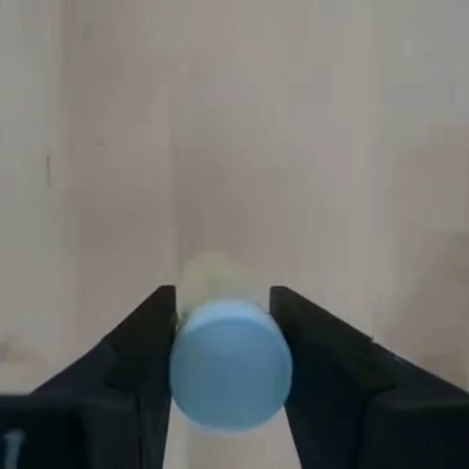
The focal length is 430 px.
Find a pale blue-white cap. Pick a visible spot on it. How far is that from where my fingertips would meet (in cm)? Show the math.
Where the fingertips would meet: at (222, 306), depth ≈ 10.9 cm
Pale blue-white cap: at (231, 365), depth ≈ 8.5 cm
Ahead = object depth − fingertip depth = 8.5 − 10.9 = -2.4 cm
Right of the fingertips ≈ -0.1 cm
Down from the fingertips ≈ 0.8 cm
Distance = √(ahead² + right² + down²) = √((-2.4)² + (-0.1)² + 0.8²) = 2.5 cm
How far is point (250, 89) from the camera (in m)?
0.190
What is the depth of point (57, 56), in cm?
18.9
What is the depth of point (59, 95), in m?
0.191
